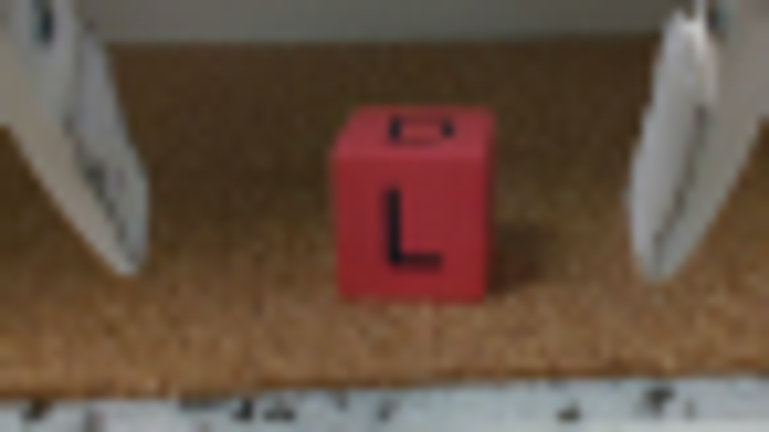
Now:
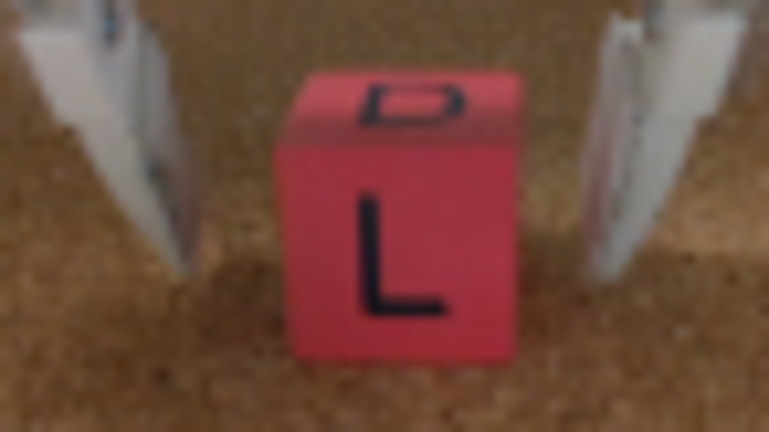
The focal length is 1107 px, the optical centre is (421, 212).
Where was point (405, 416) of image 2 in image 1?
[413, 328]
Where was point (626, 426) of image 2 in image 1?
[553, 335]
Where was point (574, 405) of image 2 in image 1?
[521, 324]
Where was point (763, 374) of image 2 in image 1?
[646, 308]
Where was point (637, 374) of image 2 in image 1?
[564, 307]
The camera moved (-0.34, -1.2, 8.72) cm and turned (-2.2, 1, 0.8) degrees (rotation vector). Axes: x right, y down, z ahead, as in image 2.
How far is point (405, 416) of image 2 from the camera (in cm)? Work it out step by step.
In image 1: (413, 328)
Lens distortion: small
Without the rotation = (413, 328) rotated by (2.2, -1, -0.8) degrees = (395, 285)
Disparity in y = 285 - 416 = -131 px
Pixels from centre = 285 - 212 = 73 px
Depth = (focal length * move down - pixels from centre * move ahead) / disparity = (1107 * (-1.2) - 73 * 8.72) / (-131) = (-1328.4 - 636.56) / (-131) = -1964.96 / (-131) = 15.0 cm
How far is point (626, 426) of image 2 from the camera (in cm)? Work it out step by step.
In image 1: (553, 335)
Lens distortion: small
Without the rotation = (553, 335) rotated by (2.2, -1, -0.8) degrees = (534, 290)
Disparity in y = 290 - 426 = -136 px
Pixels from centre = 290 - 212 = 78 px
Depth = (focal length * move down - pixels from centre * move ahead) / disparity = (1107 * (-1.2) - 78 * 8.72) / (-136) = (-1328.4 - 680.16) / (-136) = -2008.56 / (-136) = 14.8 cm
